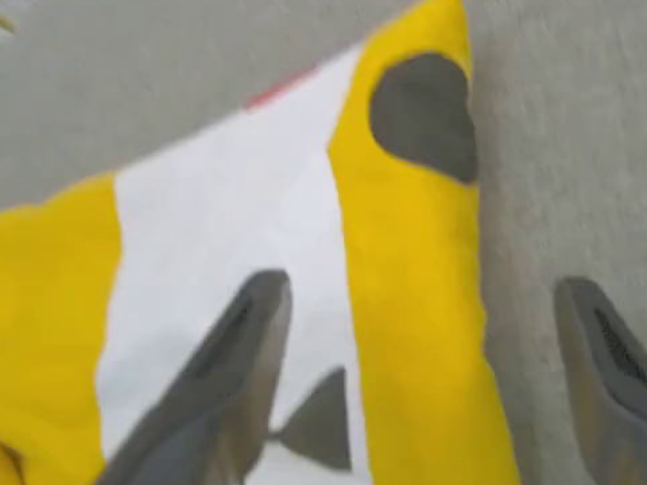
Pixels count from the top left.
Of the point at (589,394) and the point at (401,232), the lower depth value goes to the point at (589,394).
In this photo, of the point at (73,119) and the point at (405,310), the more distant one is the point at (73,119).
Weighing the point at (438,80) against the point at (557,461) for camera distance, the nearer is the point at (557,461).
The depth at the point at (352,447) is 12.7 cm.
The vector from the point at (589,394) to the point at (73,119) has a length of 28.7 cm.
